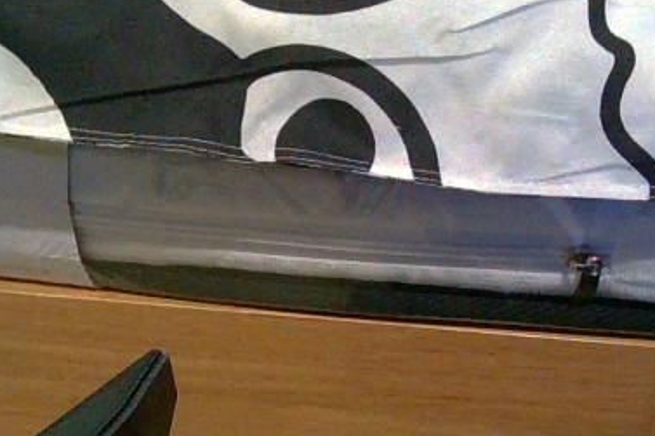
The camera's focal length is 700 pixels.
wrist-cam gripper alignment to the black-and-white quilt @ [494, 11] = right: 28 millimetres, up: 18 millimetres
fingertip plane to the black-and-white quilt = 166 millimetres
